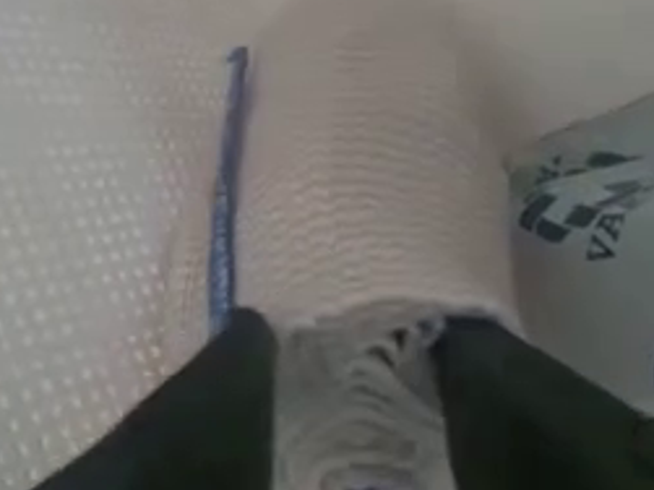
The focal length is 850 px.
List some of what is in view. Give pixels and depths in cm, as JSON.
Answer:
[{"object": "white gauze roll", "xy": [355, 194], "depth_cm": 11.0}]

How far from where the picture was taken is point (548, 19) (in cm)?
19.5

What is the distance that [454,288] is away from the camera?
0.101 m

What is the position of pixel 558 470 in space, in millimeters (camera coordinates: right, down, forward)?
(20, 19, 73)

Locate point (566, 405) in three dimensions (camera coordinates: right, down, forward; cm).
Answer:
(2.2, 1.5, 7.8)

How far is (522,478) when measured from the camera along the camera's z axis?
81 millimetres

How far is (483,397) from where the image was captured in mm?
90

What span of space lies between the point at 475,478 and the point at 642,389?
70mm

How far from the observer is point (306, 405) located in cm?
10.7

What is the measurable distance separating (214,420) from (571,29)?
0.494 feet

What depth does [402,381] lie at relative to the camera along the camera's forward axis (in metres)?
0.104

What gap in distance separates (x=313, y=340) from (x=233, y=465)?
3.2 cm

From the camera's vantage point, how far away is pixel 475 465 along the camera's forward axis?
9.4 cm

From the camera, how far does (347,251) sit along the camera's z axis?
4.08 inches
